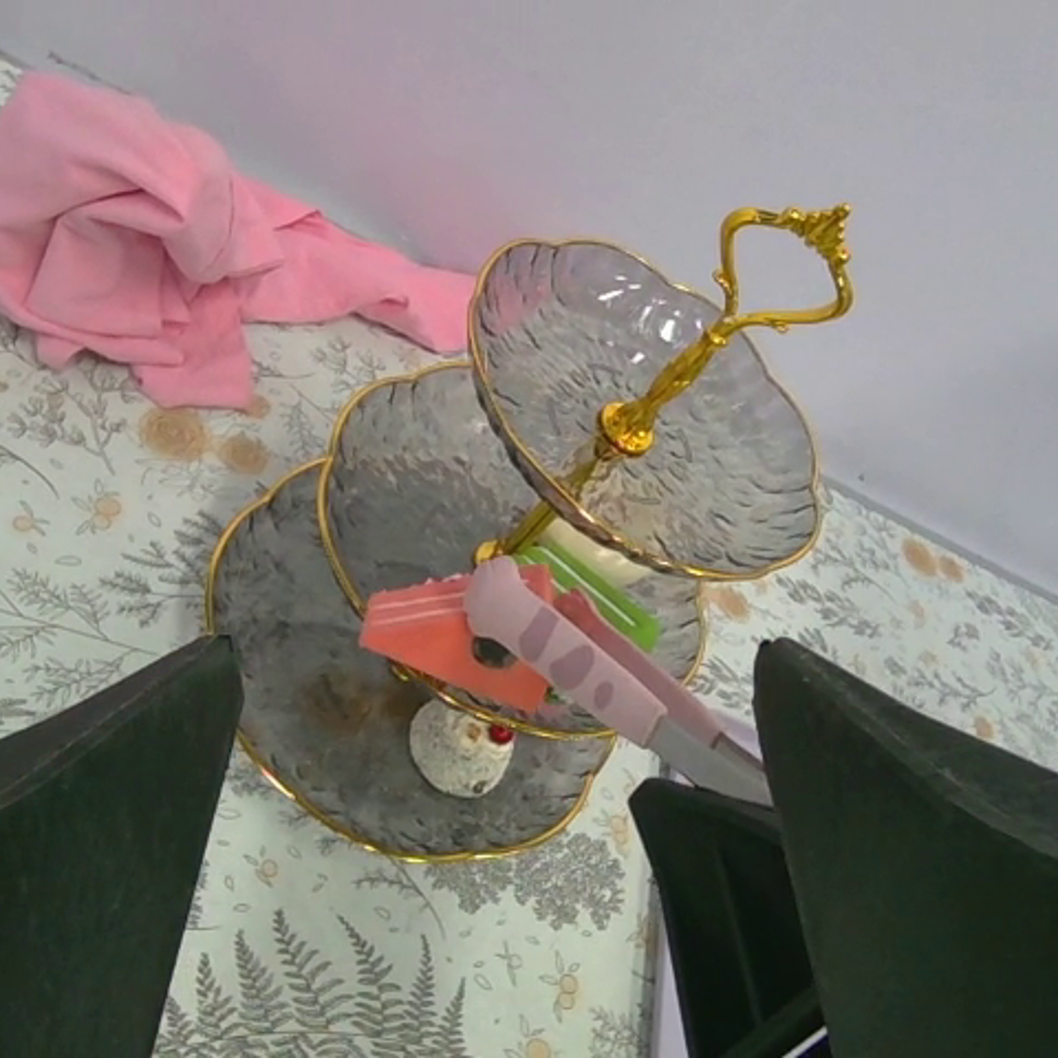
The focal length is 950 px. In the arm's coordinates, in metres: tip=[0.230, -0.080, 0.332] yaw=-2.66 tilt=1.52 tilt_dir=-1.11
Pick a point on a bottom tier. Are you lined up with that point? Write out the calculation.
Bottom tier: at (331, 706)
Spot straight below the gripper: (153, 1015)
Offset right in the picture ≈ 0.057 m
Offset up in the picture ≈ 0.153 m
Picture right, in the arm's axes = (cos(yaw), sin(yaw)) = (cos(-2.66), sin(-2.66)) = (-0.886, -0.463)
Picture up, in the arm's axes = (-sin(yaw), cos(yaw)) = (0.463, -0.886)
Move = offset right * picture right + offset up * picture up = 0.057 * (-0.886, -0.463) + 0.153 * (0.463, -0.886) = (0.020, -0.162) m
Target = tip + move = (0.230, -0.080) + (0.020, -0.162) = (0.250, -0.242) m
Length of the move = sqrt(0.020^2 + (-0.162)^2) = 0.163 m
Lined up (within 0.02 m)? 0.163 >= 0.02, so no
